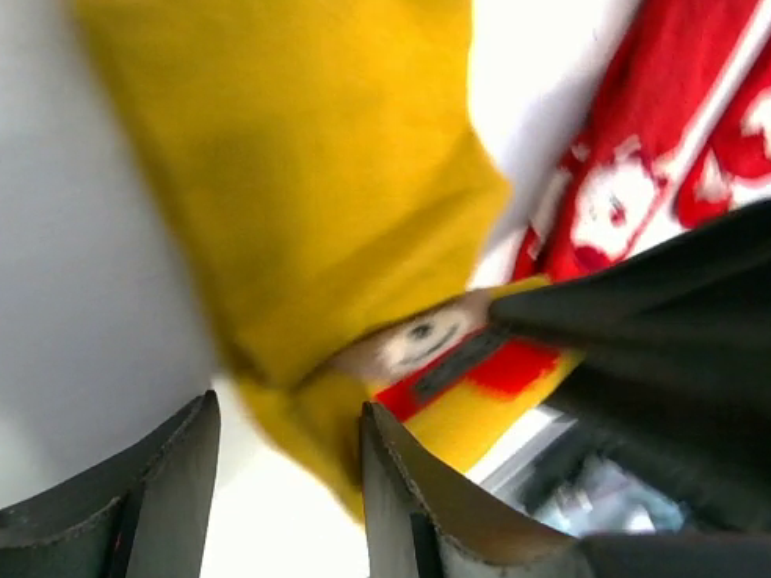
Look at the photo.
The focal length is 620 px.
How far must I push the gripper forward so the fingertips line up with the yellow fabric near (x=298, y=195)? Roughly 0.9 inches
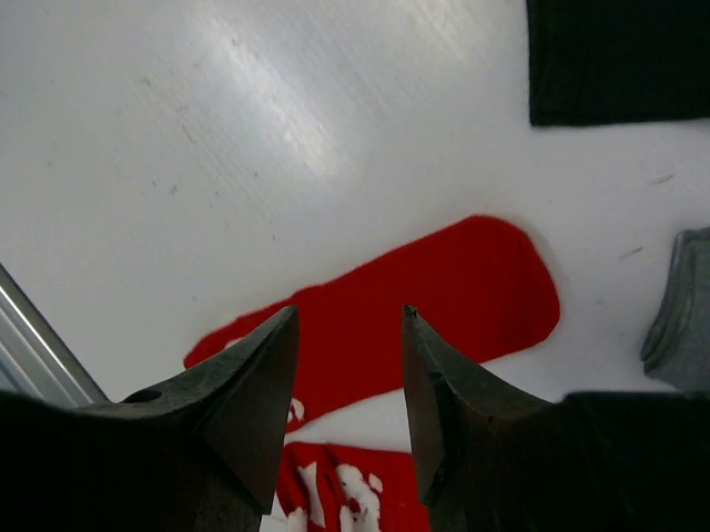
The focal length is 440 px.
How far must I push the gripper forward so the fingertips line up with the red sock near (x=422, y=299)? Roughly 2.4 inches
